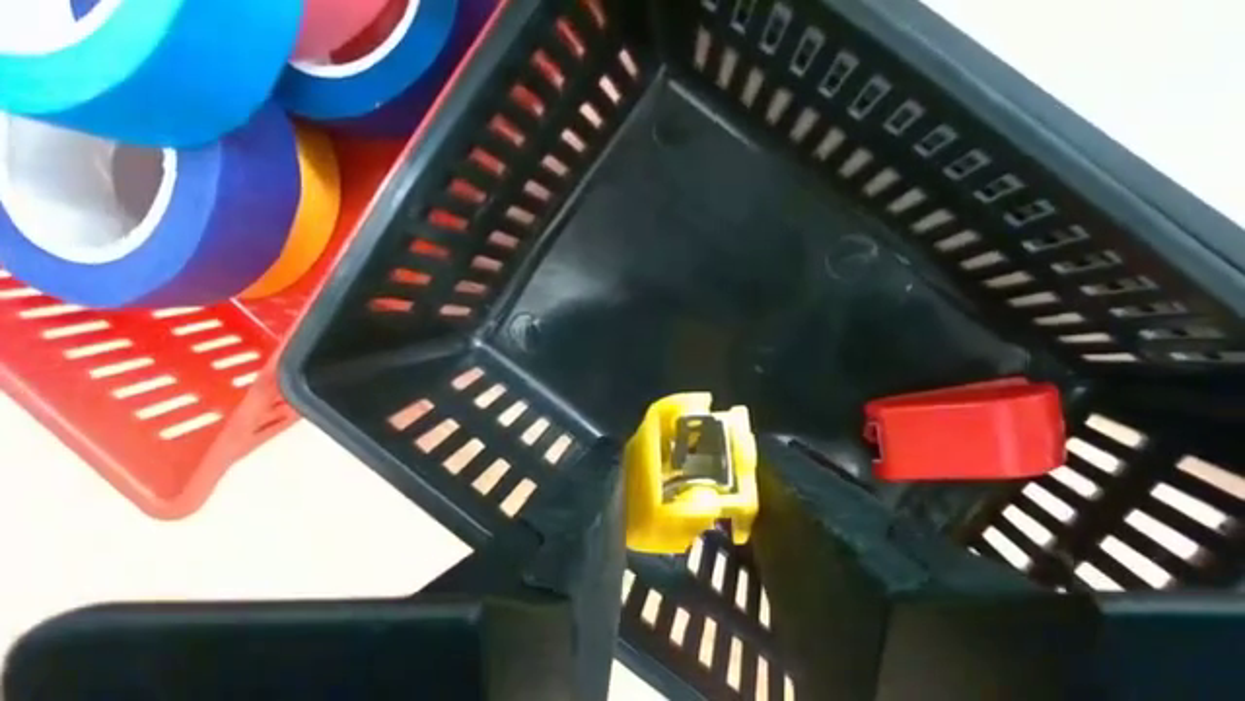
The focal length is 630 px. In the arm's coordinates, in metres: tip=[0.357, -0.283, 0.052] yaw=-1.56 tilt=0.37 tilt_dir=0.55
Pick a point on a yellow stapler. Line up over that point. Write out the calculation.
Yellow stapler: at (689, 468)
Going straight down, the gripper lands at: (694, 456)
Offset right in the picture: about 0.000 m
Offset up in the picture: about 0.001 m
Picture right, in the arm's axes = (cos(yaw), sin(yaw)) = (cos(-1.56), sin(-1.56)) = (0.011, -1.000)
Picture up, in the arm's axes = (-sin(yaw), cos(yaw)) = (1.000, 0.011)
Move = offset right * picture right + offset up * picture up = 0.000 * (0.011, -1.000) + 0.001 * (1.000, 0.011) = (0.001, 0.000) m
Goal = tip + move = (0.357, -0.283) + (0.001, 0.000) = (0.358, -0.283) m
Distance to move = sqrt(0.001^2 + 0.000^2) = 0.001 m
Lined up already (within 0.02 m)? 0.001 < 0.02, so yes
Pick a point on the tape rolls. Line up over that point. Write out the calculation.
Tape rolls: at (148, 117)
Going straight down, the gripper lands at: (694, 456)
Offset right in the picture: about -0.093 m
Offset up in the picture: about 0.058 m
Picture right, in the arm's axes = (cos(yaw), sin(yaw)) = (cos(-1.56), sin(-1.56)) = (0.011, -1.000)
Picture up, in the arm's axes = (-sin(yaw), cos(yaw)) = (1.000, 0.011)
Move = offset right * picture right + offset up * picture up = -0.093 * (0.011, -1.000) + 0.058 * (1.000, 0.011) = (0.057, 0.094) m
Goal = tip + move = (0.357, -0.283) + (0.057, 0.094) = (0.414, -0.189) m
Distance to move = sqrt(0.057^2 + 0.094^2) = 0.110 m
Lined up already (within 0.02 m)? 0.110 >= 0.02, so no
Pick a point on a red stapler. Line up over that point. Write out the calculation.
Red stapler: at (965, 433)
Going straight down, the gripper lands at: (694, 456)
Offset right in the picture: about 0.054 m
Offset up in the picture: about -0.001 m
Picture right, in the arm's axes = (cos(yaw), sin(yaw)) = (cos(-1.56), sin(-1.56)) = (0.011, -1.000)
Picture up, in the arm's axes = (-sin(yaw), cos(yaw)) = (1.000, 0.011)
Move = offset right * picture right + offset up * picture up = 0.054 * (0.011, -1.000) + (-0.001) * (1.000, 0.011) = (0.000, -0.054) m
Goal = tip + move = (0.357, -0.283) + (0.000, -0.054) = (0.357, -0.337) m
Distance to move = sqrt(0.000^2 + (-0.054)^2) = 0.054 m
Lined up already (within 0.02 m)? 0.054 >= 0.02, so no
